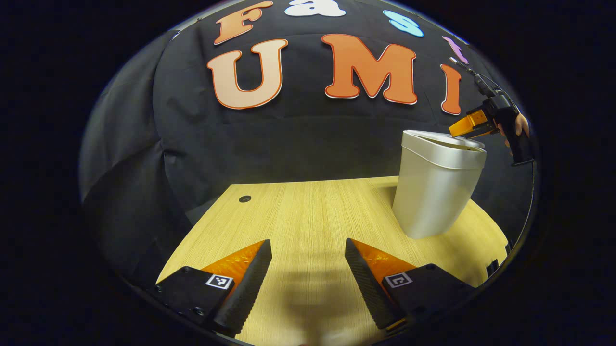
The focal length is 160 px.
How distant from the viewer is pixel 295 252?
1.111ft

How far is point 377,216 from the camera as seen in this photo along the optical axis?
0.44m

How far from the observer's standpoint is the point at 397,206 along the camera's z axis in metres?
0.42

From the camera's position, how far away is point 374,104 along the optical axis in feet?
1.46

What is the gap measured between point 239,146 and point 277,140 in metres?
0.15

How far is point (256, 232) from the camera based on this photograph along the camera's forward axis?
39.8 centimetres

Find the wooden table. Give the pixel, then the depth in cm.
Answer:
[308, 211], 48.8 cm

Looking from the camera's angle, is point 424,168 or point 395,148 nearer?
point 424,168

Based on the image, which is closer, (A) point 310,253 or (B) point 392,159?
(A) point 310,253

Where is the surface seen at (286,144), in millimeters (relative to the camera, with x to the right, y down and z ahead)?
(-78, -132, 539)

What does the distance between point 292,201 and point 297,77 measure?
480mm

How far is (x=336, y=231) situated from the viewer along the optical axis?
0.40 meters

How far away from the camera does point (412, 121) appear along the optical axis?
46.7cm

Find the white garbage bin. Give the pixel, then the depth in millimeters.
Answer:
(435, 185), 240 millimeters

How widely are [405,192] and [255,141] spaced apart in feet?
1.74

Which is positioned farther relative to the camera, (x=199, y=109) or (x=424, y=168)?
(x=199, y=109)

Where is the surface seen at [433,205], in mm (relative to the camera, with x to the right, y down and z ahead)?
(288, 75, 259)

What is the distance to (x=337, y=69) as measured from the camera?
0.37 metres

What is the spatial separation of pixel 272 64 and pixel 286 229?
0.58m
